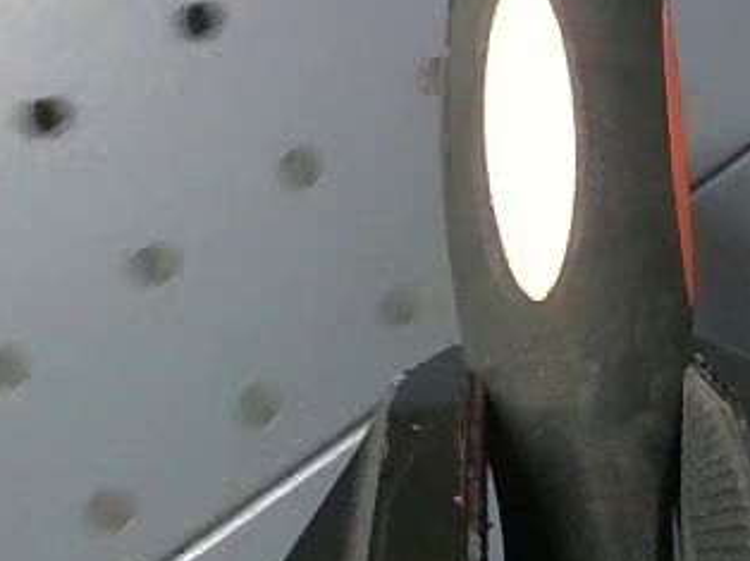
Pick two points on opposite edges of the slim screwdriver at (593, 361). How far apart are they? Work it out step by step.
Actual size ≈ 2.1 cm
Edges: (471, 368), (686, 356)
Apparent size = sqrt((686 - 471)^2 + (368 - 356)^2) = 215 px
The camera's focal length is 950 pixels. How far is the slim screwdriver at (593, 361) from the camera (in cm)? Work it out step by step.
Distance = focal length * actual size / apparent size = 950 * 2.1 / 215 = 9.3 cm
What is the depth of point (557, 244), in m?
0.09
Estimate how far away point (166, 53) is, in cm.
14.8
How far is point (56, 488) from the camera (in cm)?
14.8
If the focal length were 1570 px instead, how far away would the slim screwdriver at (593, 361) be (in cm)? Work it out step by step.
Distance = focal length * actual size / apparent size = 1570 * 2.1 / 215 = 15.3 cm
